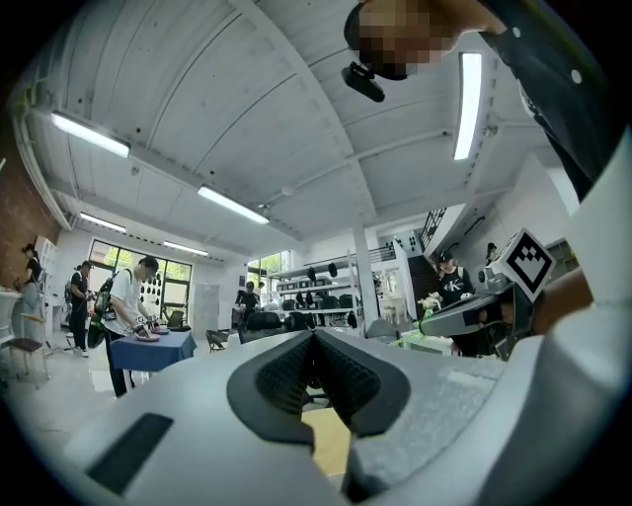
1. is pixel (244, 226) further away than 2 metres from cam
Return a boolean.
true
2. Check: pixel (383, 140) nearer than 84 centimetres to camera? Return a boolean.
false
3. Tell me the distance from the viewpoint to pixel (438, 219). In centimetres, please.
I'd say 439 centimetres.
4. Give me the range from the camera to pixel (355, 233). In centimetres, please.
Pixel (355, 233) sits about 319 centimetres away.
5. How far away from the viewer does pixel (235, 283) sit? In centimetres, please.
Estimated at 561 centimetres.
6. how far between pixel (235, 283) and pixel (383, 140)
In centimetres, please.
About 639 centimetres.
